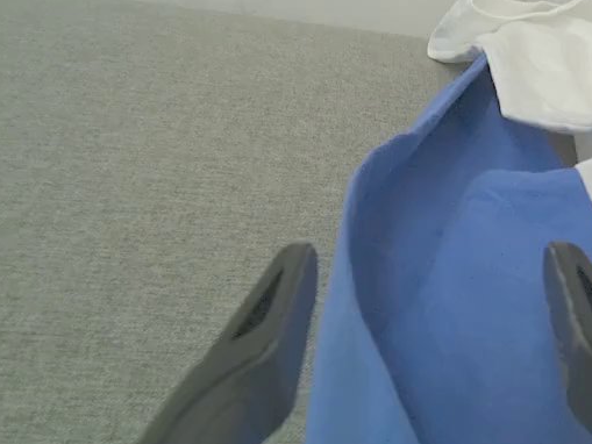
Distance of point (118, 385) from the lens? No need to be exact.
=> 0.17 metres
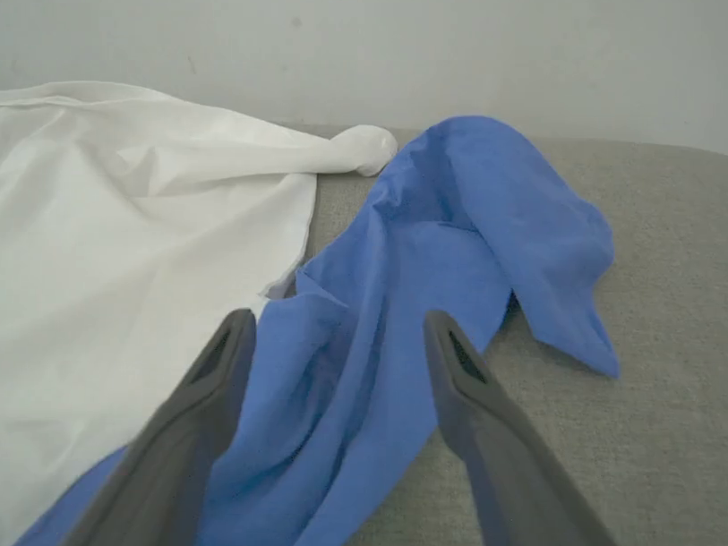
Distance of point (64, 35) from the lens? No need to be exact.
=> 0.47 metres
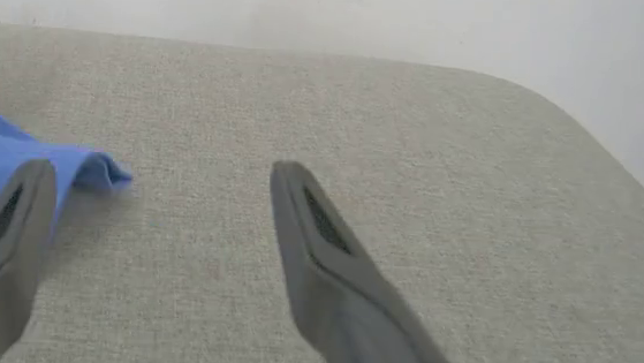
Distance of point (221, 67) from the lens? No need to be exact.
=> 0.38 metres
